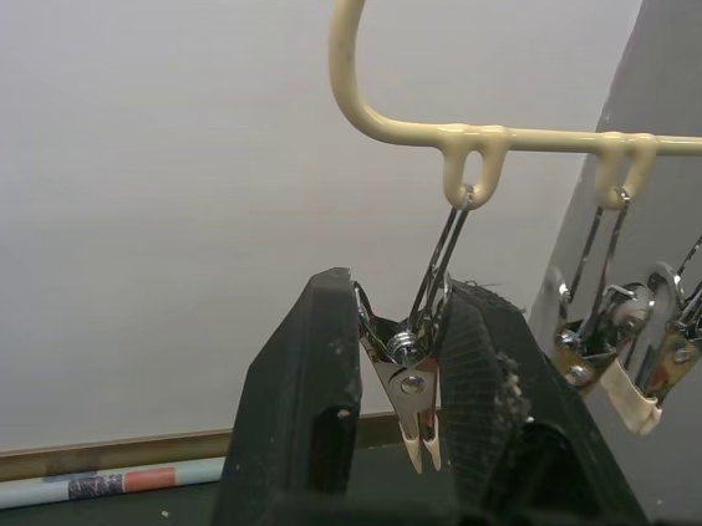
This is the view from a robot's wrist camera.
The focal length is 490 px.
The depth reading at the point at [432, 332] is 3.8 inches.
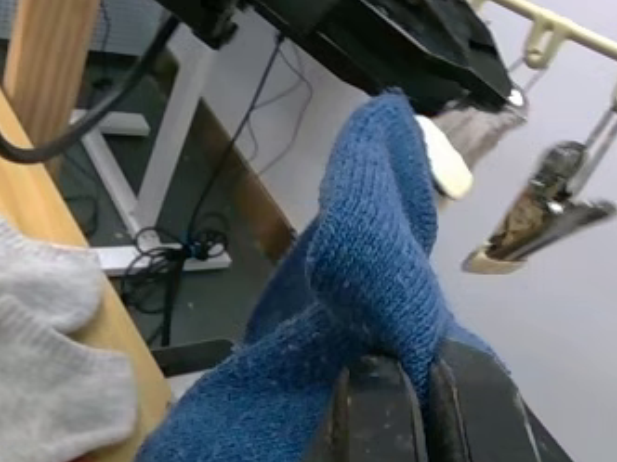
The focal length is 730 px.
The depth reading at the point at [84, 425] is 12.6 inches.
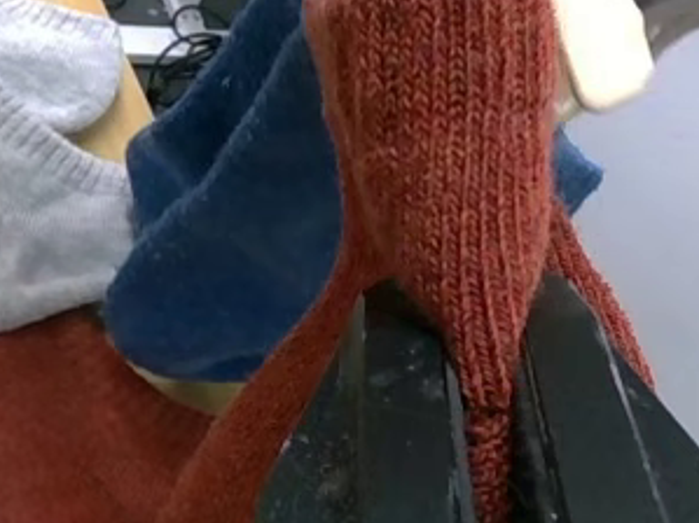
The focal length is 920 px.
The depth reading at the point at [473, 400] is 2.8 inches.
